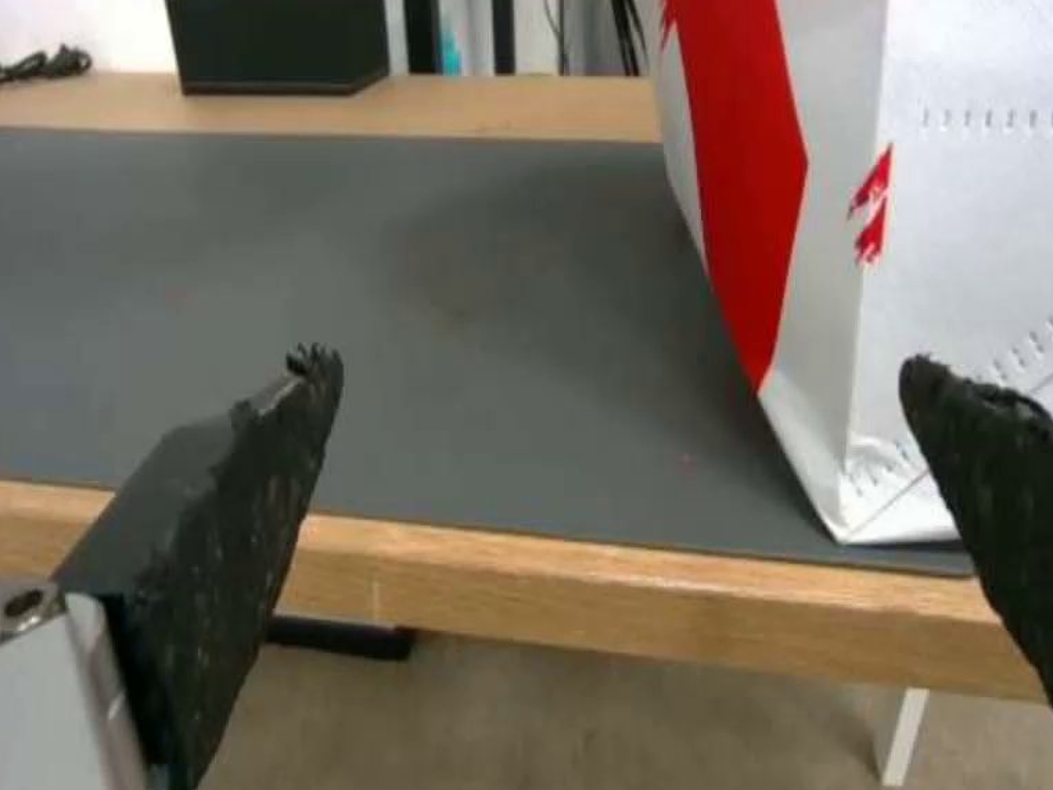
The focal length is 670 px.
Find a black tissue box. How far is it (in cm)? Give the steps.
Pixel: (257, 31)
Endpoints: (171, 32), (385, 28)
Size in the image = √((385 - 171)² + (32 - 28)²) = 214 px
Actual size ≈ 22.8 cm
Distance = focal length · actual size / size in the image = 670 · 22.8 / 214 = 71.4 cm
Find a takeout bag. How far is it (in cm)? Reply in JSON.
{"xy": [945, 96], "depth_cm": 17.8}
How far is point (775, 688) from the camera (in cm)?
112.7
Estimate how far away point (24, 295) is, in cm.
36.2
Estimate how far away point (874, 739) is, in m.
1.06
